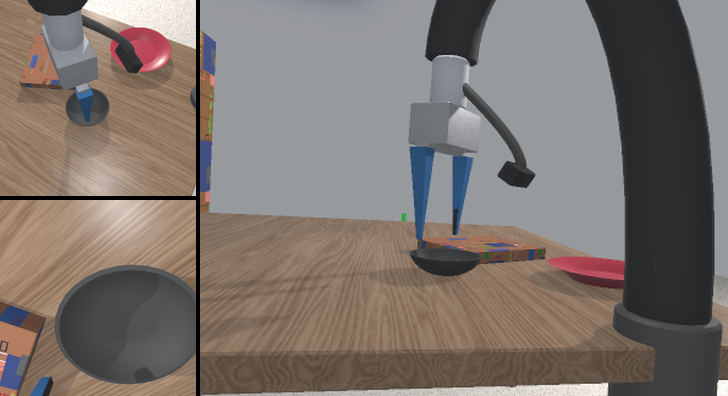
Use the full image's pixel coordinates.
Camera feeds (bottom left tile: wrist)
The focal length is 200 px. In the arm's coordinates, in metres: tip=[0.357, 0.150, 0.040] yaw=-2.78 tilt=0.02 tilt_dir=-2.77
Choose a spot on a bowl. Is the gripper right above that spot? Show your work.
Bowl: pixel (130, 324)
Going straight down, the gripper lands at: (125, 333)
Gap right in the picture ≈ 0.003 m
Gap up in the picture ≈ 0.008 m
Picture right, in the arm's axes = (cos(yaw), sin(yaw)) = (cos(-2.78), sin(-2.78)) = (-0.935, -0.354)
Picture up, in the arm's axes = (-sin(yaw), cos(yaw)) = (0.354, -0.935)
Move = gap right × picture right + gap up × picture up = 0.003 × (-0.935, -0.354) + 0.008 × (0.354, -0.935) = (0.000, -0.009) m
New position = tip + move = (0.357, 0.150) + (0.000, -0.009) = (0.357, 0.141) m
Distance to move = √(0.000² + (-0.009)²) = 0.009 m
Lined up (within 0.02 m)? 0.009 < 0.02, so yes
